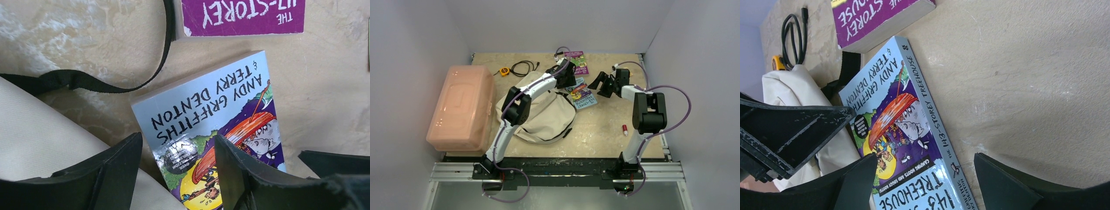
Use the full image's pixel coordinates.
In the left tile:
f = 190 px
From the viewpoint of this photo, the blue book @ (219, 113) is 0.170 m away.
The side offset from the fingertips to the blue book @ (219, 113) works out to 0.036 m right.
